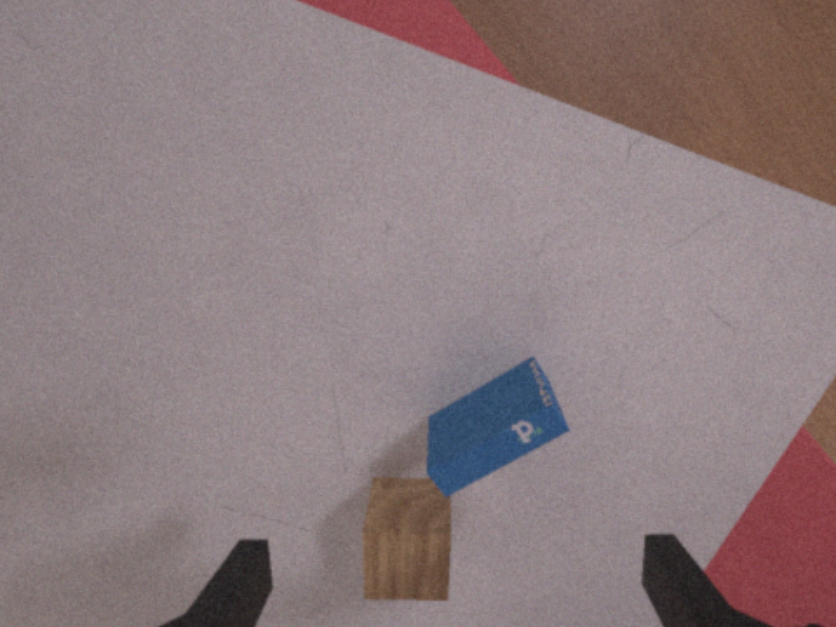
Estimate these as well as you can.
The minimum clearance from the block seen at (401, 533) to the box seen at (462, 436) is 22 mm.
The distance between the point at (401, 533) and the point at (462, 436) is 47 mm.
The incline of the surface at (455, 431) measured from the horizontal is 90°.
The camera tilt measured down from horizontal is 70°.
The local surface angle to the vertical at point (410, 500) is 0°.
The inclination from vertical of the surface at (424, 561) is 90°.
